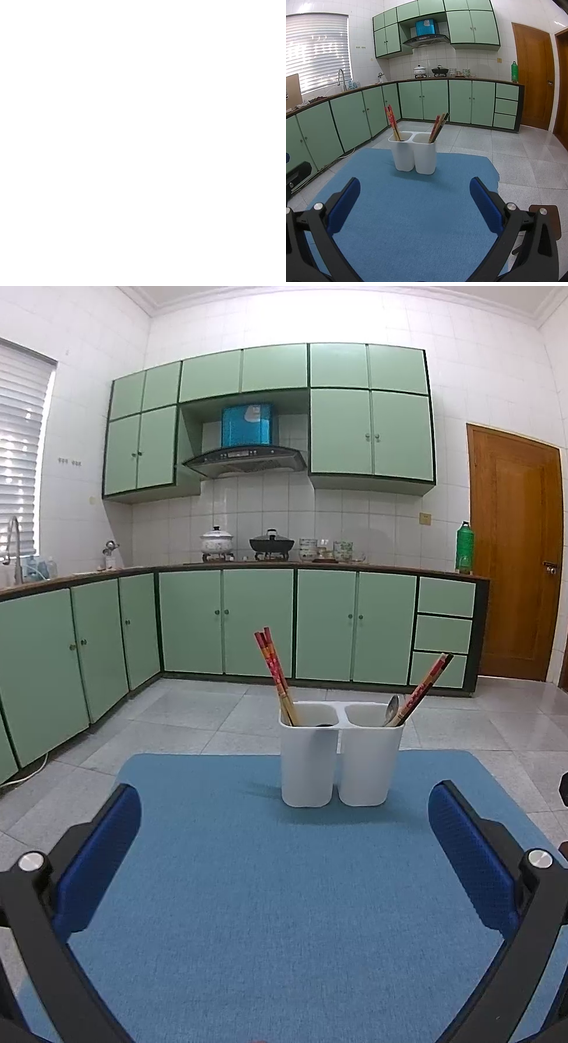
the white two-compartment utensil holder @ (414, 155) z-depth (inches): 16
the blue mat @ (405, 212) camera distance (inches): 12
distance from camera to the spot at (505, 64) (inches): 70
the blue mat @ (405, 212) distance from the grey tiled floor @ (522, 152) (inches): 65
